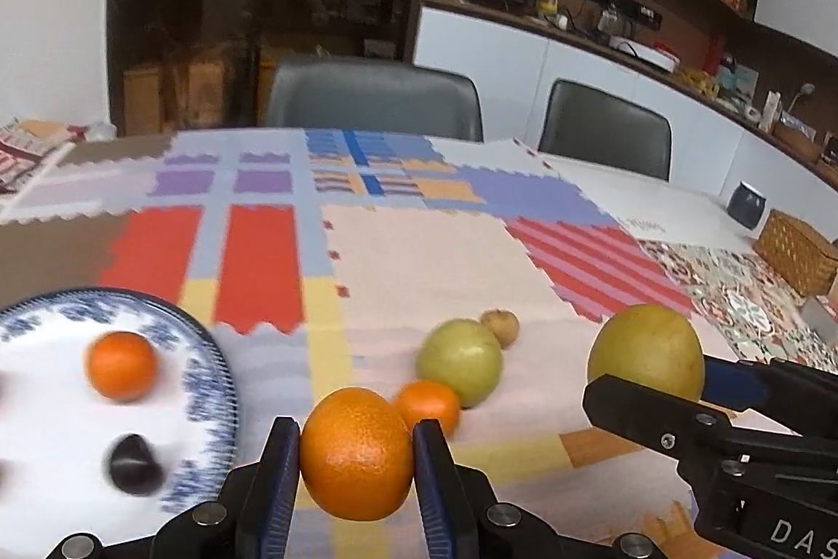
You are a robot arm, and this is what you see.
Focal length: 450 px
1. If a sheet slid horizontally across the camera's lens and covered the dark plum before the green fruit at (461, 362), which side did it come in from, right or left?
left
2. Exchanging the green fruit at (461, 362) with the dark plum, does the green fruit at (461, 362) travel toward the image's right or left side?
left
